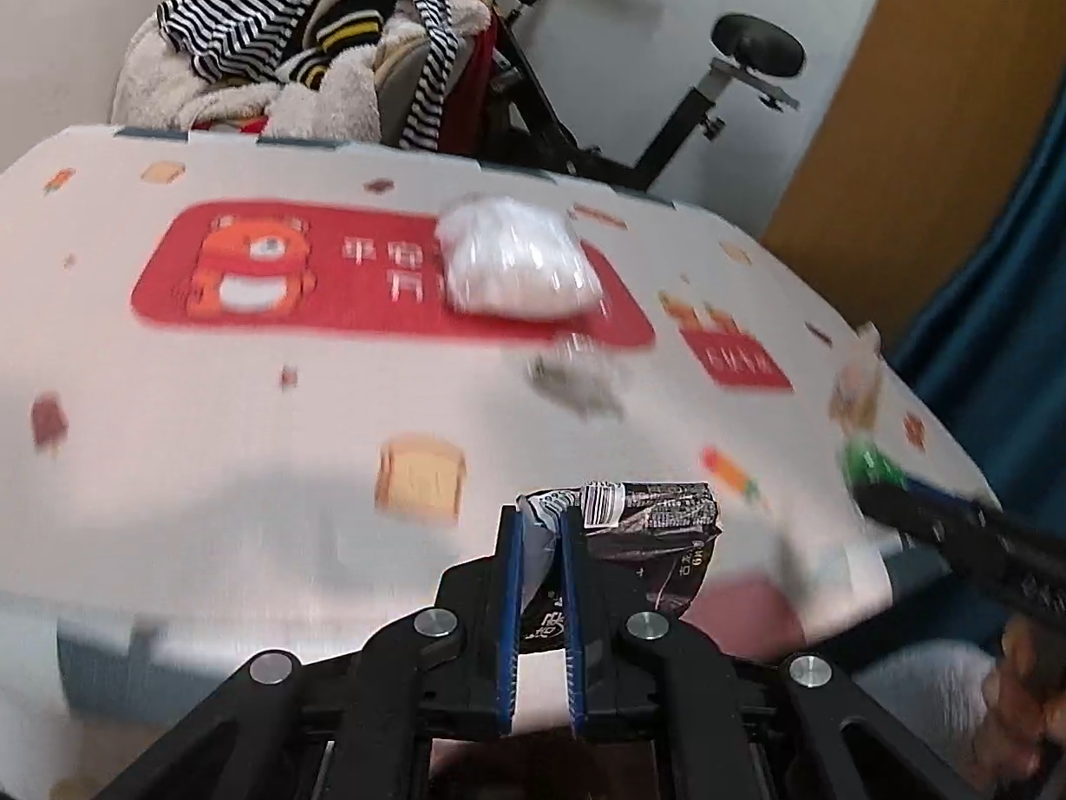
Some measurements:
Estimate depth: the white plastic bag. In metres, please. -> From where the picture was taken, the white plastic bag is about 0.332 meters away.
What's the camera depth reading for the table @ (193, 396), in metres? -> The camera sees the table at a depth of 0.232 meters.
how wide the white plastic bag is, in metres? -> The true width of the white plastic bag is 0.098 meters.
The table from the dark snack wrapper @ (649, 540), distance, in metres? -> Straight-line distance, the table to the dark snack wrapper: 0.228 meters.
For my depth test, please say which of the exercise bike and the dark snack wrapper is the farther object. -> Comparing the dark snack wrapper and the exercise bike, the more distant object is the exercise bike.
